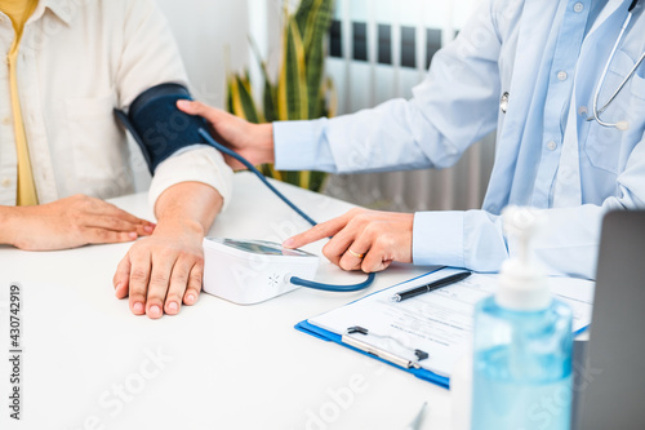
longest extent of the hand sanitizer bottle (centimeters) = 16.8
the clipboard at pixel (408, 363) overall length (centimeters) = 31.8
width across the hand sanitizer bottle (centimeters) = 7.5
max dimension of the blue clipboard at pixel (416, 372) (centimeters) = 30.4
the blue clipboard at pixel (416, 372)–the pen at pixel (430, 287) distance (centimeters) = 17.9
